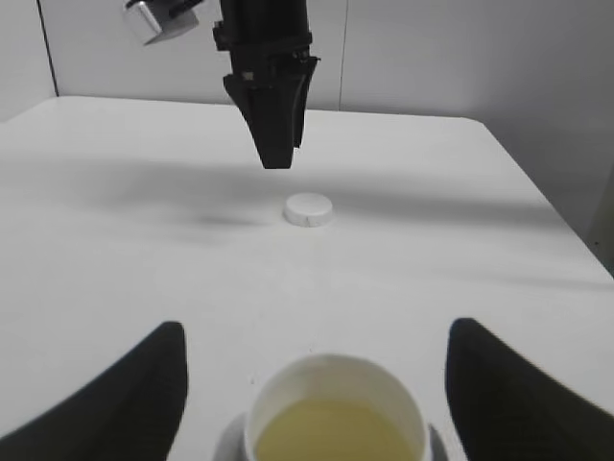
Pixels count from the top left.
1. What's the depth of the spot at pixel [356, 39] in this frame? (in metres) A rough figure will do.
Along the camera's viewing axis, the spot at pixel [356, 39] is 0.61 metres out.
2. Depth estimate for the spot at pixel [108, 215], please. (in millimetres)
The depth of the spot at pixel [108, 215] is 375 millimetres.
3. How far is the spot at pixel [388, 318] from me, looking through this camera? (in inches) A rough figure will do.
From the viewpoint of this photo, the spot at pixel [388, 318] is 11 inches away.
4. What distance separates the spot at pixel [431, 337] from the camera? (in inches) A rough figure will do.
Relative to the camera, the spot at pixel [431, 337] sits at a depth of 11 inches.
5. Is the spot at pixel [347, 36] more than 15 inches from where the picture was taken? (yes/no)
Yes.
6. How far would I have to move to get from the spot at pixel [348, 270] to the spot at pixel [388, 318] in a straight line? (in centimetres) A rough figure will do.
In the real scene, the spot at pixel [348, 270] and the spot at pixel [388, 318] are separated by 5 centimetres, point to point.
